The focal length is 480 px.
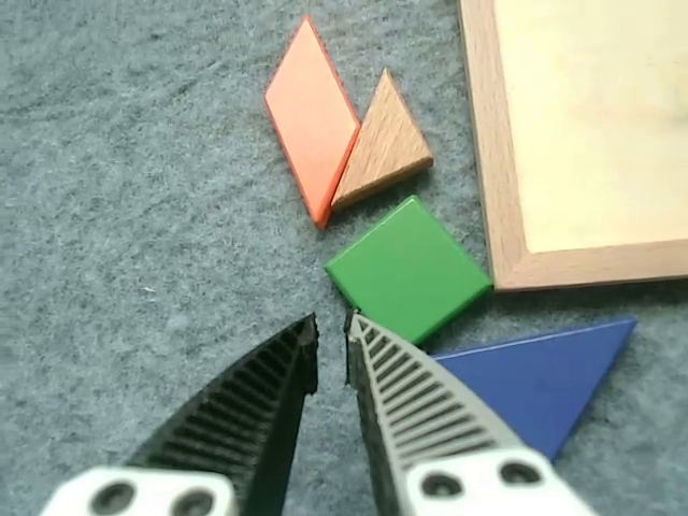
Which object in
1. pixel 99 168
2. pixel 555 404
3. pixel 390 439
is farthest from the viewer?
pixel 99 168

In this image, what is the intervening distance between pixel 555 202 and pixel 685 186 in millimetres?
35

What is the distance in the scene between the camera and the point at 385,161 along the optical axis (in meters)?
0.15

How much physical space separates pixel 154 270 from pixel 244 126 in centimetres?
5.9

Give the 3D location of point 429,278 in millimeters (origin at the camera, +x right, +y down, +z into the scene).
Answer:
(25, 6, 138)

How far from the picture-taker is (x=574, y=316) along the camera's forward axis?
138 mm

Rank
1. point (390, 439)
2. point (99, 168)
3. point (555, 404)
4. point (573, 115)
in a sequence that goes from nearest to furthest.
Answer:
point (390, 439), point (555, 404), point (573, 115), point (99, 168)

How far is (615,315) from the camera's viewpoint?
5.34 inches

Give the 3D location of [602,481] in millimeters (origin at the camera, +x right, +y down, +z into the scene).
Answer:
(68, 58, 127)

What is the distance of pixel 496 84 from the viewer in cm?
15.2

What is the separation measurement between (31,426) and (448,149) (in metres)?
0.16

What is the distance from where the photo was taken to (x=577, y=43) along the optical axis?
15.1 centimetres

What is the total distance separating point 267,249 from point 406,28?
0.09 meters

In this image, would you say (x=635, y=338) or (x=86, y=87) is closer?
(x=635, y=338)

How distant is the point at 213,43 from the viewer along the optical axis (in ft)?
0.59

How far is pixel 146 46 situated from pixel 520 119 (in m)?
0.14

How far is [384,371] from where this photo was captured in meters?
0.10

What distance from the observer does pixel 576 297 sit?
13.9 cm

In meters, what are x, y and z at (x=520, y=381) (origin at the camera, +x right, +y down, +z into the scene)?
(0.047, 0.032, 0.128)

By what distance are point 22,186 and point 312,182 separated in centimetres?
11.5

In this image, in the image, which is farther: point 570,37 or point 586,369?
point 570,37

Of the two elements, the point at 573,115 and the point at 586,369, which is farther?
the point at 573,115

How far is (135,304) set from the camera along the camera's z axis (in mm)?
164
